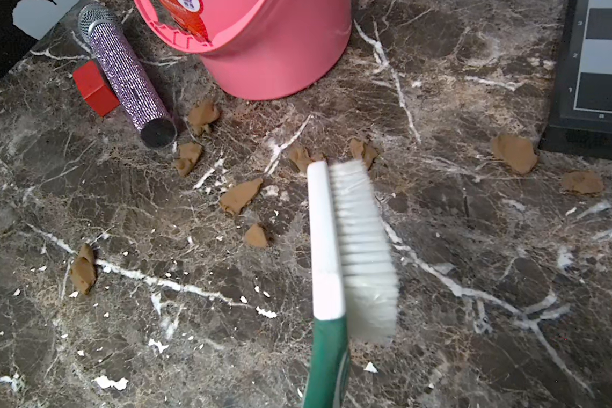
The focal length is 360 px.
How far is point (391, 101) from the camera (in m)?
0.329
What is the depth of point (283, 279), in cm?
28.4
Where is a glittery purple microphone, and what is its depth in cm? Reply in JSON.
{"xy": [97, 23], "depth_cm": 42.9}
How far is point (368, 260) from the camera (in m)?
0.122
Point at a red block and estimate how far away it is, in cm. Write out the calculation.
Position in the image: (90, 81)
Edge pixels: (81, 66), (108, 112)
Size in the image = sqrt((108 - 81)^2 + (112 - 66)^2) = 53 px
Actual size ≈ 6.2 cm
Distance from the camera = focal length * actual size / size in the image = 360 * 6.2 / 53 = 42.1 cm
